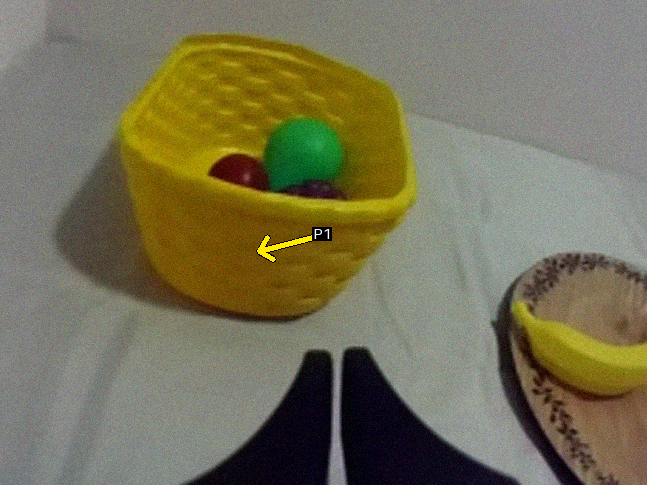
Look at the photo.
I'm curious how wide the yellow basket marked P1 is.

about 176mm

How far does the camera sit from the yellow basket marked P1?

about 303mm

